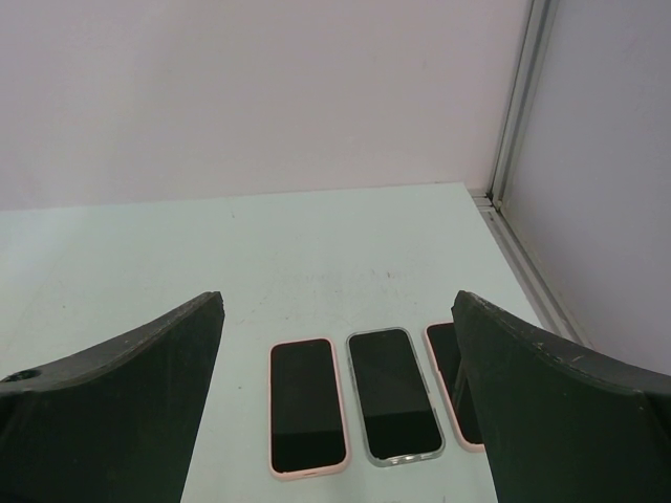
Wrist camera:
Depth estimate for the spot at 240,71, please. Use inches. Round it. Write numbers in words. twenty-four inches
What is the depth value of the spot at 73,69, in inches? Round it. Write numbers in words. twenty-three inches
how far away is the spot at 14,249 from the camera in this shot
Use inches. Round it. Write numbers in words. twenty-five inches
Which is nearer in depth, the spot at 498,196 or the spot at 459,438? the spot at 459,438
